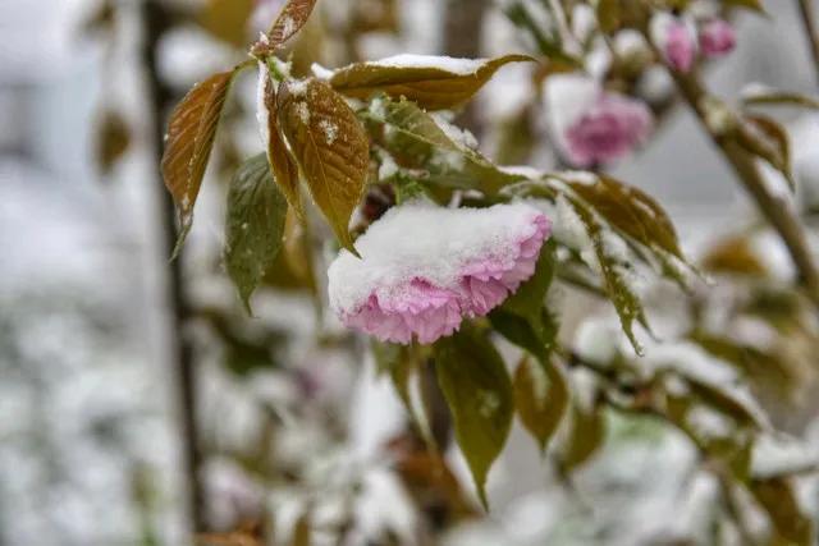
depth from camera for the green leaf @ 421,78
Answer:
~34.7 cm
How far away does the snow-covered flower @ 435,269 sit from the point where this was shot?
Answer:
~34.0 cm
What is the distance between the camera and the spot at pixel 392,226?
Answer:
~34.9 cm
How far off is the green leaf @ 421,78 from the snow-covered flower @ 435,269?
Answer:
~4.4 cm
Say the depth of the spot at pixel 515,223.
Answer:
~34.5 cm
Find the real distance, not the image one, between the spot at pixel 497,430 and the spot at pixel 515,223.
Answer:
~6.1 cm
Report the depth value at the spot at pixel 485,374.
Answer:
~37.9 cm
